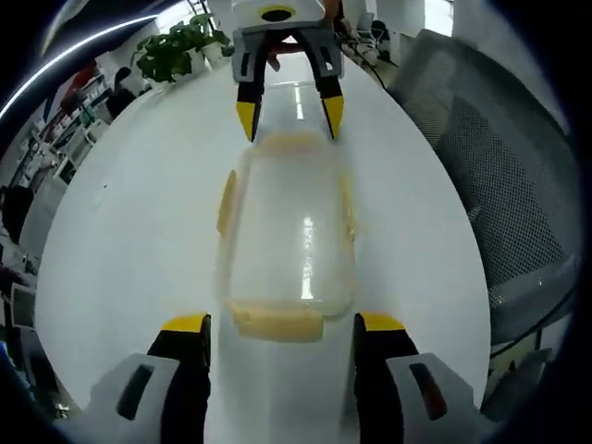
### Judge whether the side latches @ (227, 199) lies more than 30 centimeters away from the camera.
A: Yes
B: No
B

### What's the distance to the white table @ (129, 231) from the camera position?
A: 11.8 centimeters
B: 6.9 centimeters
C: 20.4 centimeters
C

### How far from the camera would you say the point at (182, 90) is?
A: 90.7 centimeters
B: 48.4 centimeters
B

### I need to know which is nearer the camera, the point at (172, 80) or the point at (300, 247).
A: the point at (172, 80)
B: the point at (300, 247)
B

